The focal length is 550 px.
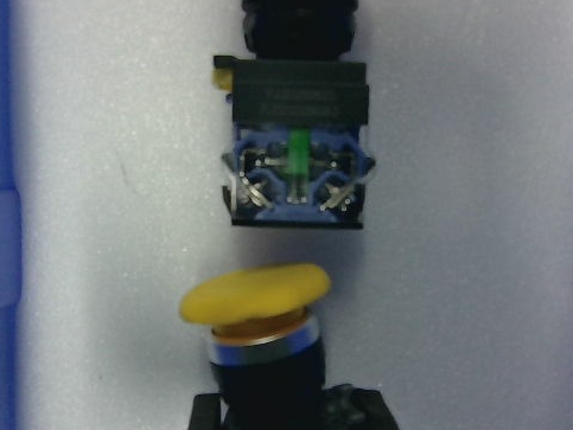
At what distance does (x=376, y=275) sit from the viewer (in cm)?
16.5

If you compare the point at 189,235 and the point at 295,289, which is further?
the point at 189,235

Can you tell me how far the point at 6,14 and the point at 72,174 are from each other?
0.160 feet

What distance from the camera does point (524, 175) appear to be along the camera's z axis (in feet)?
0.54

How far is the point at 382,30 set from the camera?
0.16 m

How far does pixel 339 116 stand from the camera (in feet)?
0.43

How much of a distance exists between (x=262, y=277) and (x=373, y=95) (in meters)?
0.06

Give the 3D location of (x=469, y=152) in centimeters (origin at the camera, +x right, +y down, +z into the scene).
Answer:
(5.3, -1.8, 16.4)

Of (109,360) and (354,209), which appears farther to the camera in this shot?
(109,360)

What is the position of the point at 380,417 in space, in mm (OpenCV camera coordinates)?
(22, 48, 131)

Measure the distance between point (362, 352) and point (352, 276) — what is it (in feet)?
0.08

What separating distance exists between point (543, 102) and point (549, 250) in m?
0.04

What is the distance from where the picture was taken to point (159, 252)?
6.31 inches

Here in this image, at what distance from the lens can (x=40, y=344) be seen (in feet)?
0.52

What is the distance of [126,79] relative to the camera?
0.16m

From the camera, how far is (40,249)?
0.517ft

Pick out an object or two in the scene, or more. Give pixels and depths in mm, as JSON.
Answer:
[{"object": "red button", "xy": [293, 12], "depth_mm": 131}, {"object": "yellow button", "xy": [256, 296], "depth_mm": 131}]
